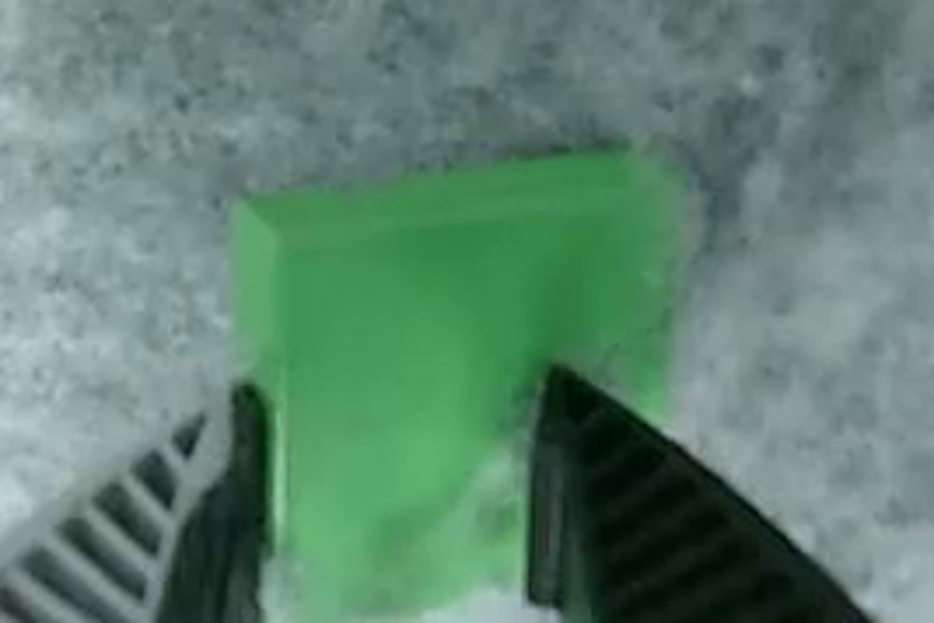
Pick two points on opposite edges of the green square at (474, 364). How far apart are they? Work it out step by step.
Real size ~ 3.7 cm
Edge pixels: (446, 168), (506, 587)
Size in pixels = sqrt((506 - 446)**2 + (587 - 168)**2) = 423 px
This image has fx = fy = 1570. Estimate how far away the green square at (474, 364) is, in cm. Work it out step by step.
Distance = focal length * real size / size in pixels = 1570 * 3.7 / 423 = 13.7 cm
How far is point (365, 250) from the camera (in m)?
0.121
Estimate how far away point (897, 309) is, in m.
0.130
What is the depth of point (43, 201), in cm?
13.5
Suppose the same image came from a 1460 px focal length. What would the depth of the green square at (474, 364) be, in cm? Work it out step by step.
Distance = focal length * real size / size in pixels = 1460 * 3.7 / 423 = 12.8 cm
